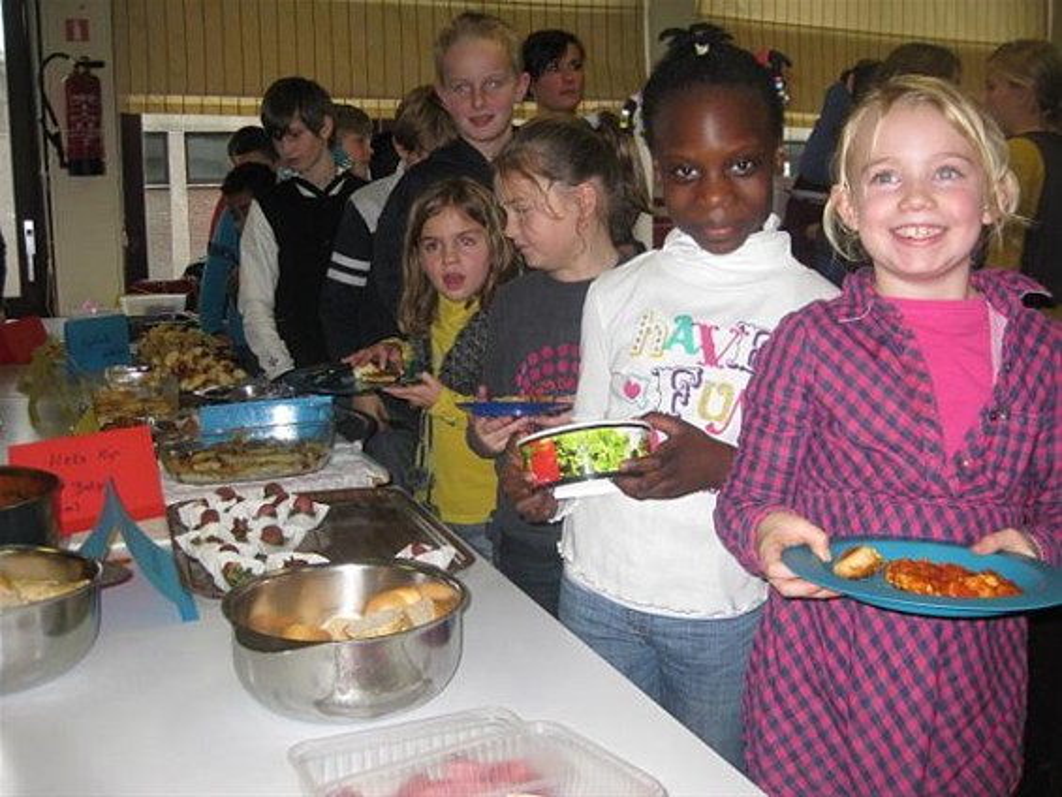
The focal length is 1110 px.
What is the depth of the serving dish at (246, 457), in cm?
182.4
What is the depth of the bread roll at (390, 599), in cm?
115.0
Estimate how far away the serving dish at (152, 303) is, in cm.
454.7
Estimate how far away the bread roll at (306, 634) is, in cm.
107.9
